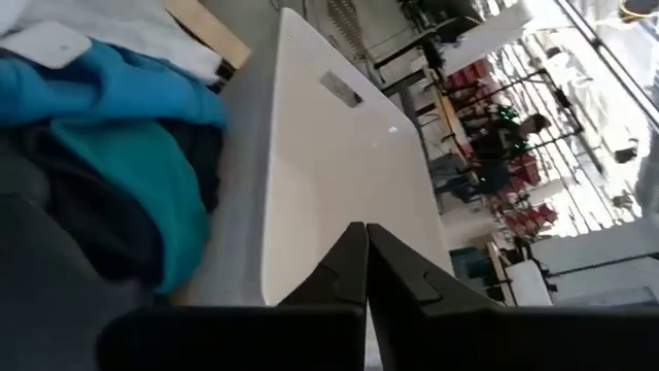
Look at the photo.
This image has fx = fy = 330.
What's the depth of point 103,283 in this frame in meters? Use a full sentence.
As far as I can tell, point 103,283 is 0.174 metres from the camera.
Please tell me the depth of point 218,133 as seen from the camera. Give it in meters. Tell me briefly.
The range from the camera to point 218,133 is 0.342 metres.
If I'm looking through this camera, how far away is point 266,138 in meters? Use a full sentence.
In this image, the depth of point 266,138 is roughly 0.294 metres.
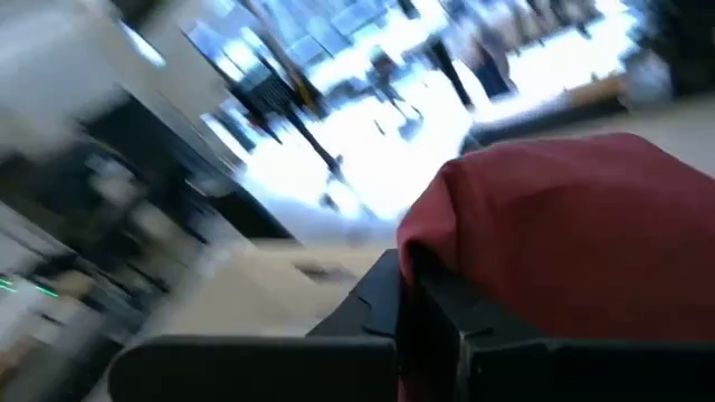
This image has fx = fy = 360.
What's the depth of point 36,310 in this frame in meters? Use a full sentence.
As far as I can tell, point 36,310 is 2.130 metres from the camera.
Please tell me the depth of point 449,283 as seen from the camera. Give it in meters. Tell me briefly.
The range from the camera to point 449,283 is 0.079 metres.
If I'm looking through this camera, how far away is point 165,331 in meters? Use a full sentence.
In this image, the depth of point 165,331 is roughly 0.374 metres.
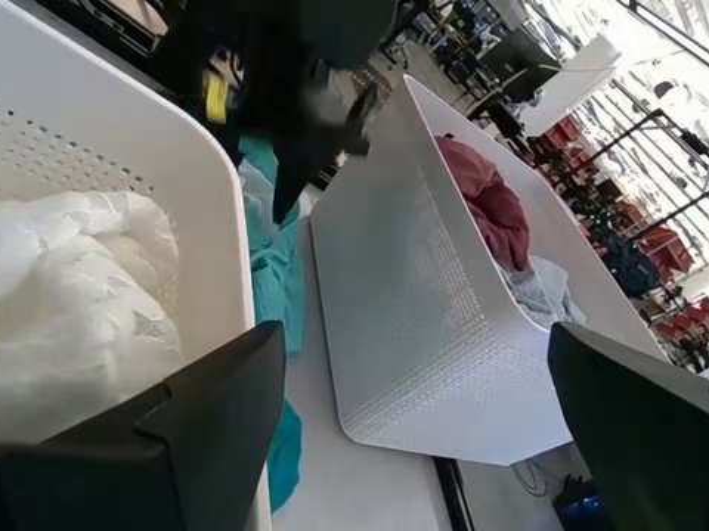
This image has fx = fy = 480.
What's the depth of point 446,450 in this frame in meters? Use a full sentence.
As far as I can tell, point 446,450 is 0.497 metres from the camera.
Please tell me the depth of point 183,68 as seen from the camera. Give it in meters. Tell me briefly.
The range from the camera to point 183,68 is 0.526 metres.
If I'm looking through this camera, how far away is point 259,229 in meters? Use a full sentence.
In this image, the depth of point 259,229 is roughly 0.470 metres.
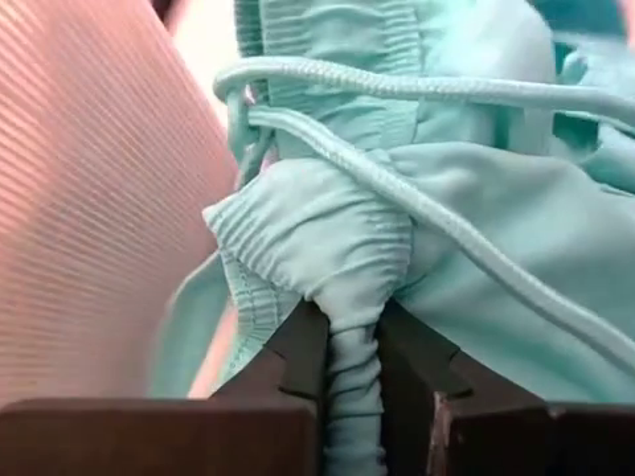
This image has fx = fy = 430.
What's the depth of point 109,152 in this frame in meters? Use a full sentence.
As far as I can tell, point 109,152 is 0.169 metres from the camera.
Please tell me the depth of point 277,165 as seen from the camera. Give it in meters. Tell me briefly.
The range from the camera to point 277,165 is 0.111 metres.
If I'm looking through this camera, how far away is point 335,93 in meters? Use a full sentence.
In this image, the depth of point 335,93 is roughly 0.121 metres.
